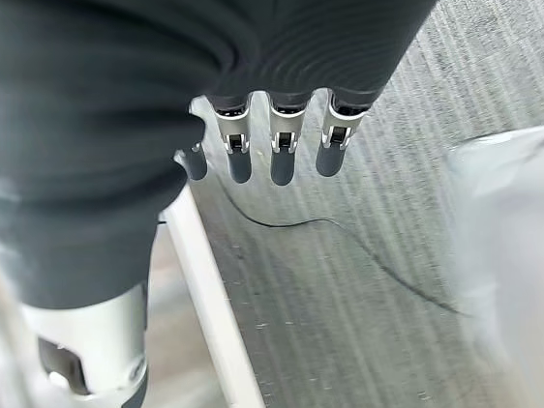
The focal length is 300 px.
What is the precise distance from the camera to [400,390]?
692mm

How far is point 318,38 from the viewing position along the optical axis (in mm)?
69

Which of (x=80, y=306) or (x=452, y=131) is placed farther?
(x=452, y=131)

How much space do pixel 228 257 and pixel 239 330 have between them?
22.1 centimetres

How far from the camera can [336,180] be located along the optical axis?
718 millimetres

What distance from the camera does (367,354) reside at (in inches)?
28.38

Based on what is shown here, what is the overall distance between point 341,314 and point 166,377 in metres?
0.505

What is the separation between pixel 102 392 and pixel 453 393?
31.14 inches

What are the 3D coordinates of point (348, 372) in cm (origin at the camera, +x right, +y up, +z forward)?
(18.9, -41.7, 74.7)

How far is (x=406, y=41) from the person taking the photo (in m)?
0.078

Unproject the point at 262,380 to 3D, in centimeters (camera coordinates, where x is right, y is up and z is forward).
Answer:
(-2.7, -51.9, 87.4)

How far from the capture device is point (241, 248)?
0.865m

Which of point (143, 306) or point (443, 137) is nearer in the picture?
point (143, 306)

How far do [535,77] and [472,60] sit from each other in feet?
0.334

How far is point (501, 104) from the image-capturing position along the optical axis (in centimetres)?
56.9

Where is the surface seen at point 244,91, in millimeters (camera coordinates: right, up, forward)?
(-7, 30, 82)

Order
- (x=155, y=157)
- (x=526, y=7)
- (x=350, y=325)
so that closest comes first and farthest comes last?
(x=155, y=157)
(x=526, y=7)
(x=350, y=325)

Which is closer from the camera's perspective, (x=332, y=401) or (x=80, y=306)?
(x=80, y=306)

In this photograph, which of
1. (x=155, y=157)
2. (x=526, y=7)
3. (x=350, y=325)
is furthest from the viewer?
(x=350, y=325)

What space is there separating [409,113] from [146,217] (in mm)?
673

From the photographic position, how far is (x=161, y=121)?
0.190ft

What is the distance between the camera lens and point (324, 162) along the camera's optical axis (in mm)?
177

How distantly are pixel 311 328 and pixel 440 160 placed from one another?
0.493m
